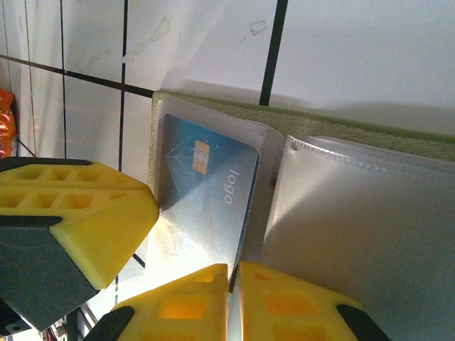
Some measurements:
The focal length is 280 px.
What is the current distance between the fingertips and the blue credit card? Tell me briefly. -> 3.9 cm from the fingertips.
